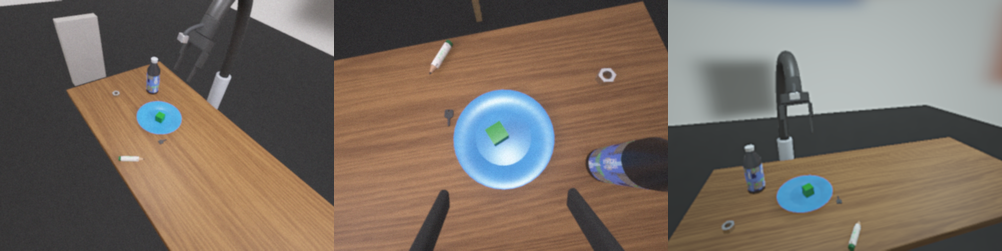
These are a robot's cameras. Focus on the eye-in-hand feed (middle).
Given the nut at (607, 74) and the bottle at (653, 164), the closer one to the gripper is the bottle.
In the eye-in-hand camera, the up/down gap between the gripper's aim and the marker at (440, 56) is 15.9 cm up.
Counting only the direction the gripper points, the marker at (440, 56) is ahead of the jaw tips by 32.0 cm.
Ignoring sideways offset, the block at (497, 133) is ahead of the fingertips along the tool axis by 19.8 cm.
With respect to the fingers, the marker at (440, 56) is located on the left.
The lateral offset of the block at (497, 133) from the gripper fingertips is 0.7 cm to the left.
